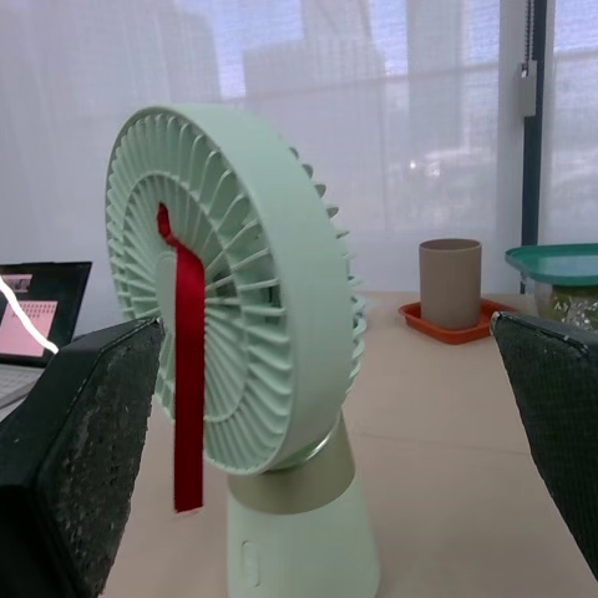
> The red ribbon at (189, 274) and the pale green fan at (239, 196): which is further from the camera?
The red ribbon.
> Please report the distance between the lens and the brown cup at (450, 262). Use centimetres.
Roughly 54.4 cm.
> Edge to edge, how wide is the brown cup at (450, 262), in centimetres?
Roughly 6.7 cm.
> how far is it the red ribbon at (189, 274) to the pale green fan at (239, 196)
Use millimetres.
Roughly 40 mm.
